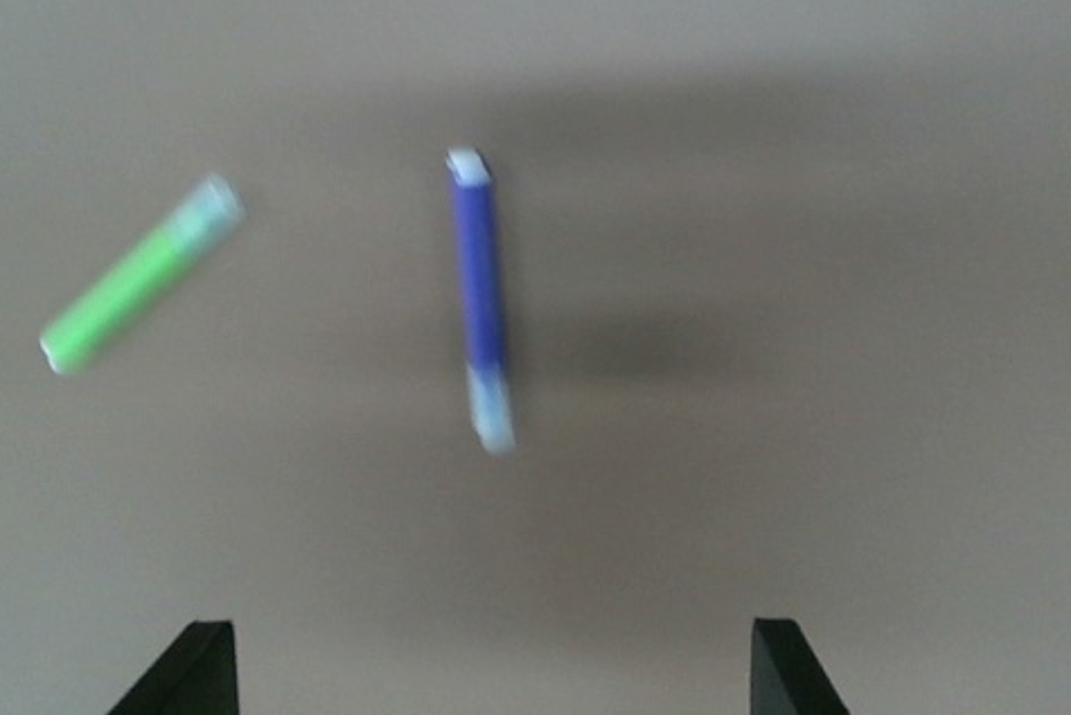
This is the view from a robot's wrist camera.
Depth of the purple pen seen at (479, 294) from the viewer (centimeters)? Answer: That's 37.2 cm.
Give me the range from the camera to the green pen seen at (140, 276). In centimeters, please. Answer: I'd estimate 39.7 cm.
Is the green pen seen at (140, 276) small enough across to fit a 1 cm opening? Answer: No.
